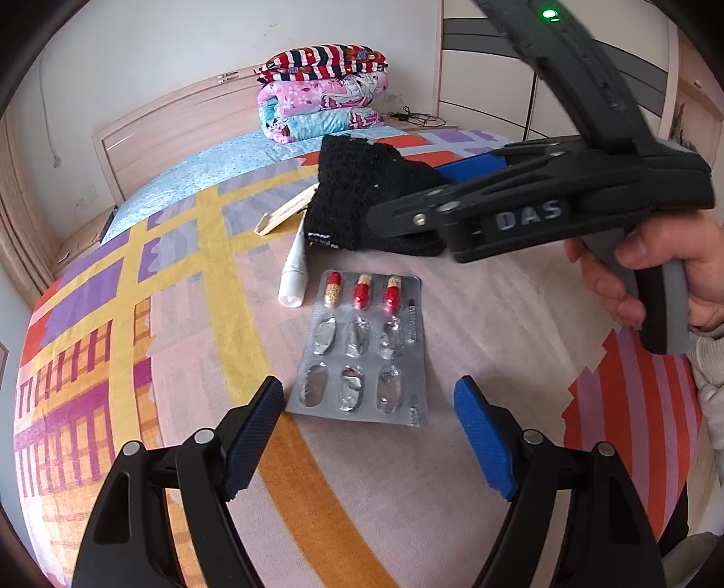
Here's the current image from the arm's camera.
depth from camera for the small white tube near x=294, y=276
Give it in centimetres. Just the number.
14.9

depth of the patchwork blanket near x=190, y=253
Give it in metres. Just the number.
0.185

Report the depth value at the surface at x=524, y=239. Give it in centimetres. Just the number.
7.7

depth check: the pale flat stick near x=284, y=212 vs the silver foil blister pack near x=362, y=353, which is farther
pale flat stick

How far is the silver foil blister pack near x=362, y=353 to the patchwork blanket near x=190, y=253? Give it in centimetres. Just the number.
16.1

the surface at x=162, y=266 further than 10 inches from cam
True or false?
False.

